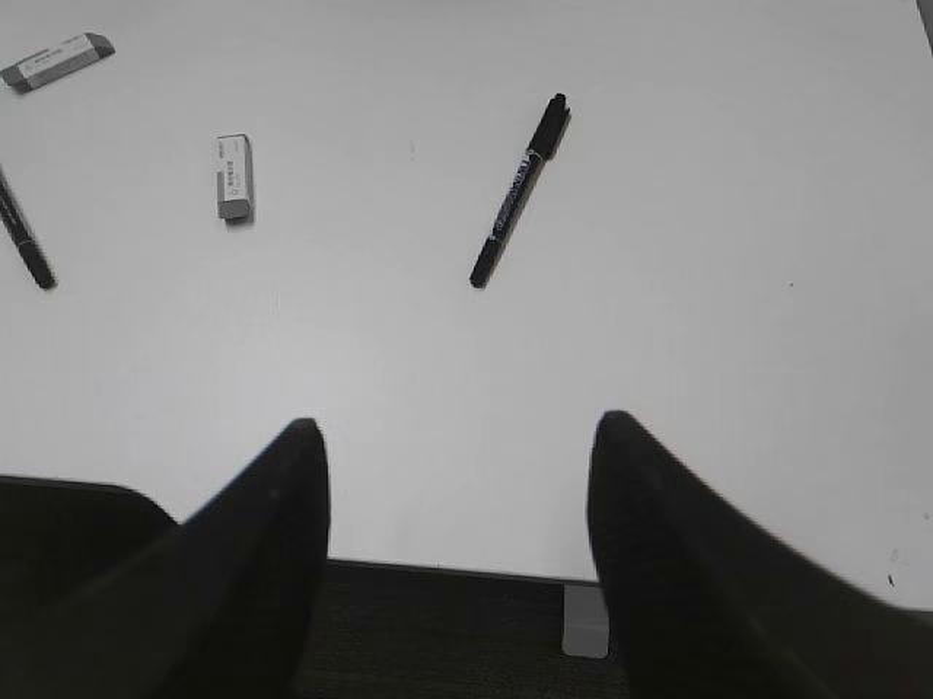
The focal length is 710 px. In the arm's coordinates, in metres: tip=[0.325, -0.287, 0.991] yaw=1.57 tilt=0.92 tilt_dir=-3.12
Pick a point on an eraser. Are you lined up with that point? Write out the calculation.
Eraser: at (235, 159)
Going straight down, the gripper lands at: (475, 675)
Gap right in the image: about -0.124 m
Gap up in the image: about 0.233 m
Image right, in the arm's axes = (cos(yaw), sin(yaw)) = (cos(1.57), sin(1.57)) = (0.001, 1.000)
Image up, in the arm's axes = (-sin(yaw), cos(yaw)) = (-1.000, 0.001)
Move = gap right * image right + gap up * image up = -0.124 * (0.001, 1.000) + 0.233 * (-1.000, 0.001) = (-0.233, -0.124) m
Goal = tip + move = (0.325, -0.287) + (-0.233, -0.124) = (0.092, -0.411) m
Length of the move = sqrt((-0.233)^2 + (-0.124)^2) = 0.264 m
Lined up (within 0.02 m)? 0.264 >= 0.02, so no
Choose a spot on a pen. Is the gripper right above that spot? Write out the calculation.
Pen: at (543, 144)
Going straight down, the gripper lands at: (475, 675)
Gap right in the image: about 0.046 m
Gap up in the image: about 0.242 m
Image right, in the arm's axes = (cos(yaw), sin(yaw)) = (cos(1.57), sin(1.57)) = (0.001, 1.000)
Image up, in the arm's axes = (-sin(yaw), cos(yaw)) = (-1.000, 0.001)
Move = gap right * image right + gap up * image up = 0.046 * (0.001, 1.000) + 0.242 * (-1.000, 0.001) = (-0.242, 0.046) m
Goal = tip + move = (0.325, -0.287) + (-0.242, 0.046) = (0.083, -0.241) m
Length of the move = sqrt((-0.242)^2 + 0.046^2) = 0.246 m
Lined up (within 0.02 m)? 0.246 >= 0.02, so no
